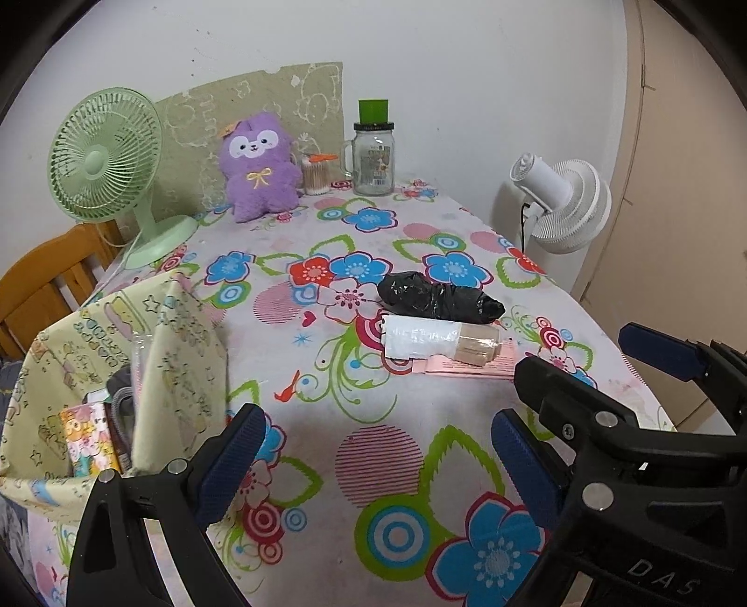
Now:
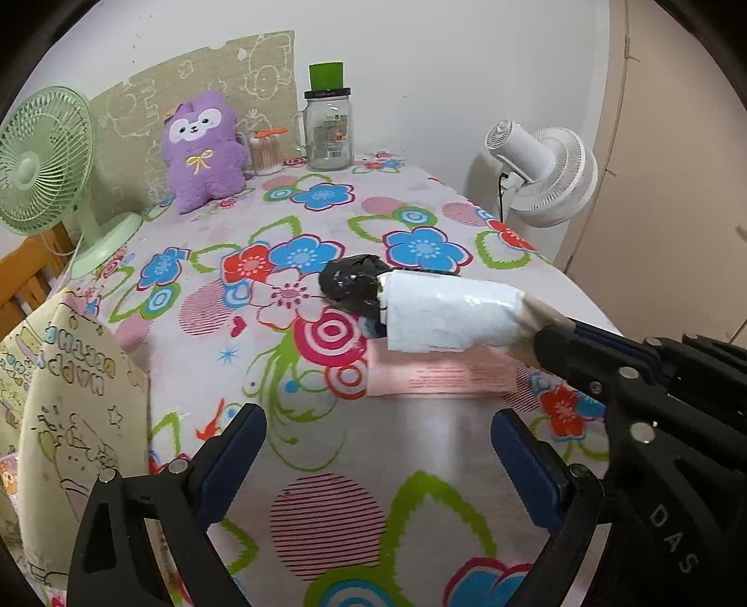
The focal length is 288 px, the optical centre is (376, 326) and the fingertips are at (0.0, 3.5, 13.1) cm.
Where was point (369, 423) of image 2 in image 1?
[414, 391]
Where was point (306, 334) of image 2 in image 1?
[365, 328]
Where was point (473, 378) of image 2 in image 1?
[491, 364]
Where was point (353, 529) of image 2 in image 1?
[399, 466]
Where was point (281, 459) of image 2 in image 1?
[347, 414]
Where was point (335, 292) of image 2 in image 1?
[390, 298]
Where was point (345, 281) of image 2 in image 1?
[399, 290]
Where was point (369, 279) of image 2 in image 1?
[417, 289]
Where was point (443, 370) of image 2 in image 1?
[468, 358]
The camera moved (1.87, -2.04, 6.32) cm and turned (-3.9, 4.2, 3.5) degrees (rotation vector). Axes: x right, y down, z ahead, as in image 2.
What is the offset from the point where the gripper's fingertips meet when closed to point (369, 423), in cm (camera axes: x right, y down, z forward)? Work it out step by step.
In image 1: (414, 391)
Lens distortion: small
Corrected for the turn = (414, 391) rotated by (3.9, -4.2, -3.5) degrees = (396, 369)
Parallax in y = 369 - 423 = -54 px
Pixels from centre = 369 - 326 = 43 px
Depth = (focal length * move down - pixels from centre * move ahead) / parallax = (288 * (-2.04) - 43 * 6.32) / (-54) = (-587.52 - 271.76) / (-54) = -859.28 / (-54) = 15.9 cm
Right of the camera: about -0.4 cm
Down from the camera: about 5.6 cm
Offset = (right, down, depth) - fingertips = (-0.4, 5.6, 15.9) - (0.0, 3.5, 13.1) = (-0.4, 2.1, 2.8) cm
Between the fingers? no
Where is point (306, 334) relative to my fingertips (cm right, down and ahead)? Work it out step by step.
In image 1: (365, 328)
Lens distortion: small
Corrected for the turn = (365, 328) rotated by (3.9, -4.2, -3.5) degrees = (343, 310)
Parallax in x = 343 - 306 = 37 px
Pixels from centre = 343 - 376 = -33 px
Depth = (focal length * move right - pixels from centre * move ahead) / parallax = (288 * 1.87 - (-33) * 6.32) / 37 = (538.56 - (-208.56)) / 37 = 747.12 / 37 = 20.2 cm
Right of the camera = (x - centre x) * depth / focal length = (306 - 376) * 20.2 / 288 = -4.9 cm
Down from the camera = (y - centre y) * depth / focal length = (334 - 326) * 20.2 / 288 = 0.6 cm
Offset = (right, down, depth) - fingertips = (-4.9, 0.6, 20.2) - (0.0, 3.5, 13.1) = (-4.9, -2.9, 7.1) cm
Between the fingers? no
